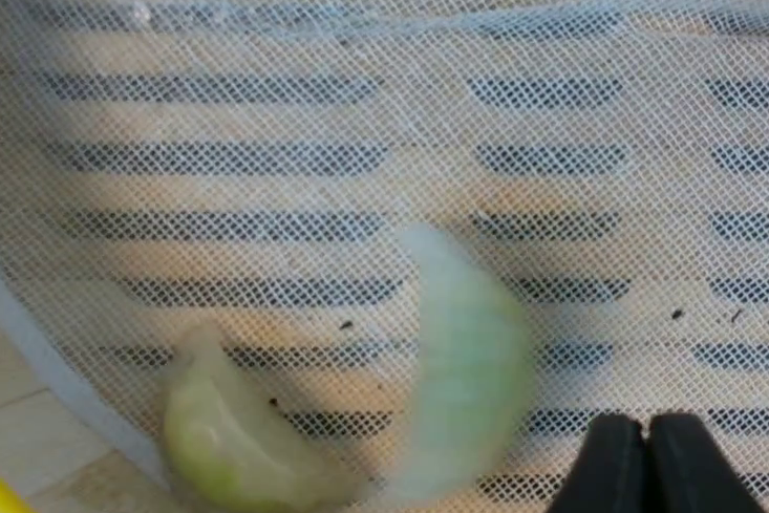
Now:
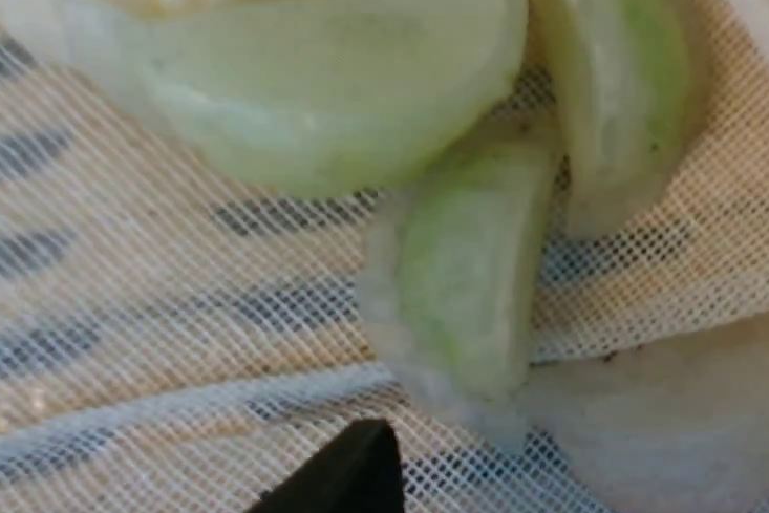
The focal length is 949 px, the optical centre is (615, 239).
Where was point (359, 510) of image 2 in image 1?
on the gripper
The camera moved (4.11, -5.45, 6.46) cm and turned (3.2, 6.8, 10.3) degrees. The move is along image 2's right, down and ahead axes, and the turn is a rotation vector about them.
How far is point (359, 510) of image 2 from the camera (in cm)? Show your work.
In image 1: it moves with the camera, so can't triangulate
Depth by eye ≈ 10.0 cm
